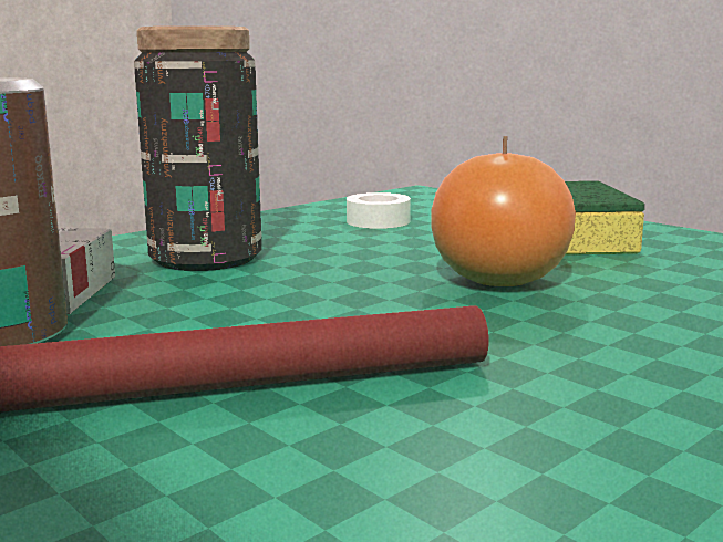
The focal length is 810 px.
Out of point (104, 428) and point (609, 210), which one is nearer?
point (104, 428)

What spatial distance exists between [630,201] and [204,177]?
0.28 m

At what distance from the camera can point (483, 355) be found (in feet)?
1.13

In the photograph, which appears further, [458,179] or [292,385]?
[458,179]

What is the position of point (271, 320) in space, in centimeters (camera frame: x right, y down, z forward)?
(-4.6, 2.5, 41.4)

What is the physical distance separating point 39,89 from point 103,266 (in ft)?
0.45

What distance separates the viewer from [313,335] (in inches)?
12.83

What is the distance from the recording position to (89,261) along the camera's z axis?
449mm

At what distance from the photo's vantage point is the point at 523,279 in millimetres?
449

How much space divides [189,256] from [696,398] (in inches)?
11.95

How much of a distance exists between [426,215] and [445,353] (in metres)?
0.34

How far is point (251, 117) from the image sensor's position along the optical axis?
19.72 inches

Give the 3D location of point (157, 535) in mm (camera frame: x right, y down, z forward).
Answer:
(-58, 76, 231)

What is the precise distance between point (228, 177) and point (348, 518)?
29.4cm

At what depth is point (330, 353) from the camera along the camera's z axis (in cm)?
32.6

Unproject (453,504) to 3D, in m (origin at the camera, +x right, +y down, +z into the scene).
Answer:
(0.028, 0.071, 0.246)

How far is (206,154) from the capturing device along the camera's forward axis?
1.582ft

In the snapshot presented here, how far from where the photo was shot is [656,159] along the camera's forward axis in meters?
2.79

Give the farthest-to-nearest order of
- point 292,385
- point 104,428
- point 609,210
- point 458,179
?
point 609,210
point 458,179
point 292,385
point 104,428

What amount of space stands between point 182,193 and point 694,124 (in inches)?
101.09

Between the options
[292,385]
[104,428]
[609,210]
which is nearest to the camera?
[104,428]

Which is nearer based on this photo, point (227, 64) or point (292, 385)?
point (292, 385)

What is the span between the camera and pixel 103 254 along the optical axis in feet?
1.55
